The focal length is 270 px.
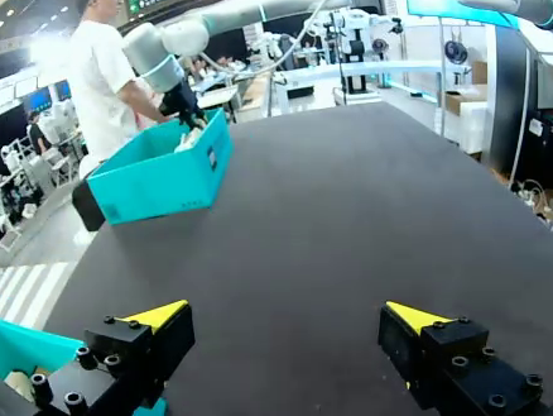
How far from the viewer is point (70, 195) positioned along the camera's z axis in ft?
11.293

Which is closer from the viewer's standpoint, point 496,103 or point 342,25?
point 496,103

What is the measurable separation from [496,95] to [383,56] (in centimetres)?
375.8

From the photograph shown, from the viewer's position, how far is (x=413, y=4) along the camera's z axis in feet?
3.245

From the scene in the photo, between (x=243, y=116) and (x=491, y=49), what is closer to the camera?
(x=491, y=49)

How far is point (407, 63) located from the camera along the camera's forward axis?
208.0 cm

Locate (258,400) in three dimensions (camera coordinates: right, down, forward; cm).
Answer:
(-2.2, 20.4, 23.0)

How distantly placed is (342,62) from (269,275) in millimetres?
3194

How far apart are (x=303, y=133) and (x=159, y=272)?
629 mm

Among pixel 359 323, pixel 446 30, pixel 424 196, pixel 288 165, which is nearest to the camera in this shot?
pixel 359 323

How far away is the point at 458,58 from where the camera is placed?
2.351m

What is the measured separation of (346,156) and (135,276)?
1.813ft

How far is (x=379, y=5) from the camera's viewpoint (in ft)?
13.744

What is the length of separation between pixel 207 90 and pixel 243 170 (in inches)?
134.03

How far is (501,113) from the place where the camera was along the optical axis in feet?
4.489

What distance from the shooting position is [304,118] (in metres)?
1.004

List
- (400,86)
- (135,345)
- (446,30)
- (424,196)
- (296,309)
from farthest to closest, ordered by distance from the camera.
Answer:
(400,86) > (446,30) > (424,196) > (296,309) > (135,345)

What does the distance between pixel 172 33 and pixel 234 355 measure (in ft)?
2.071

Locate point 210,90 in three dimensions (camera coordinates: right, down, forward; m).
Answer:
(-0.997, -1.735, 3.615)

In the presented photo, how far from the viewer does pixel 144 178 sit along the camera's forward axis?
1.730 feet

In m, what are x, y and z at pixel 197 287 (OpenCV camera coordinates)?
(-0.121, 0.122, 0.385)

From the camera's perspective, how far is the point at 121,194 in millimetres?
545

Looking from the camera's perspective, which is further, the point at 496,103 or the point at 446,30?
the point at 446,30
